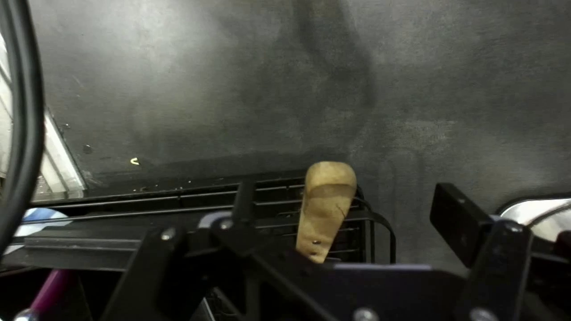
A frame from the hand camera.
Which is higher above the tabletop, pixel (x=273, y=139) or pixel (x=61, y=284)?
Pixel (x=61, y=284)
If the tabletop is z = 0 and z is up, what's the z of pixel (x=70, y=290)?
162 mm
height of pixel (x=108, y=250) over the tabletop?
146 mm
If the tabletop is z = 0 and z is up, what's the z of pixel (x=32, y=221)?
82 mm
